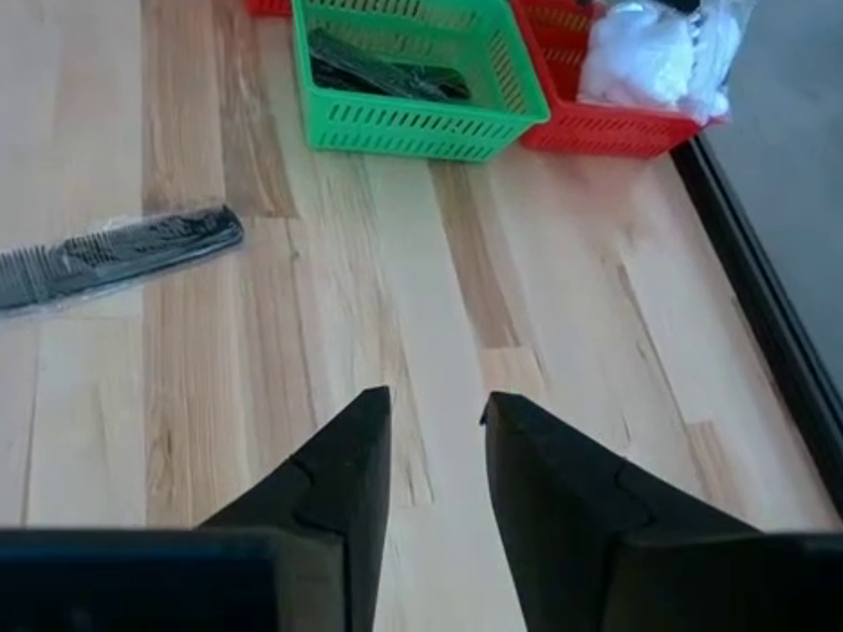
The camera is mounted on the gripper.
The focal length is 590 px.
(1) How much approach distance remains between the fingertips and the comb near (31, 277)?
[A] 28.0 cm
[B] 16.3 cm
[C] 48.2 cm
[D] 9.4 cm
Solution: B
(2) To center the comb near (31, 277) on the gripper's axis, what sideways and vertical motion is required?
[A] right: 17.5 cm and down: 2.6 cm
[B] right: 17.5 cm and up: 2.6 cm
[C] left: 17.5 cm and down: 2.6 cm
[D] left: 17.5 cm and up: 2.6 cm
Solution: C
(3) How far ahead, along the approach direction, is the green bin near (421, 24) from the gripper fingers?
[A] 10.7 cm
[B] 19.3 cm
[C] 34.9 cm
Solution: C
